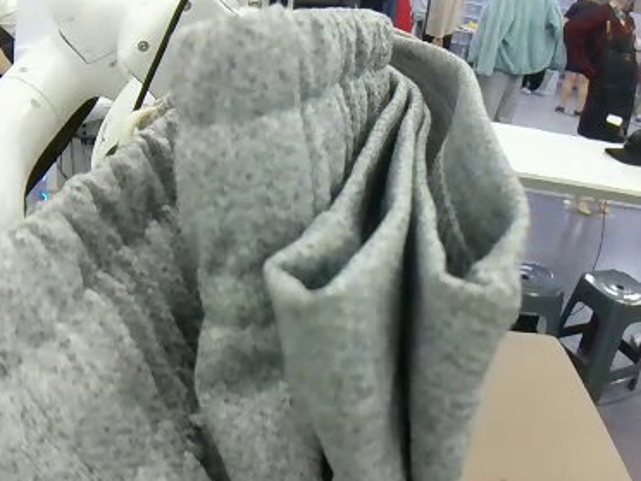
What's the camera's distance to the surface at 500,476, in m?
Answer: 0.651 m.
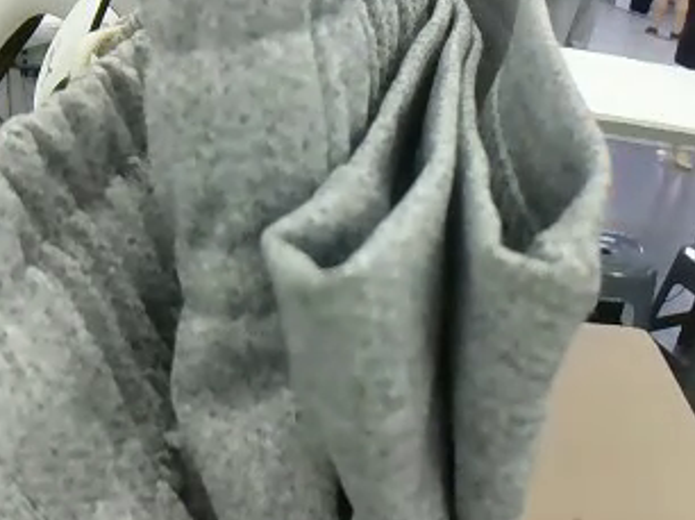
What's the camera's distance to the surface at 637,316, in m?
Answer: 2.177 m.
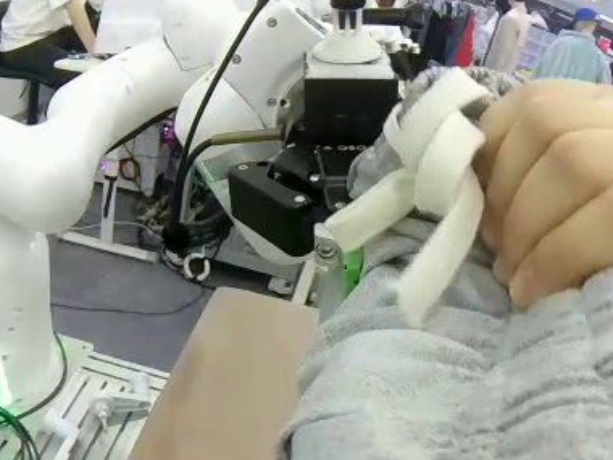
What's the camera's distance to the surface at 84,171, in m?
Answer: 0.643 m.
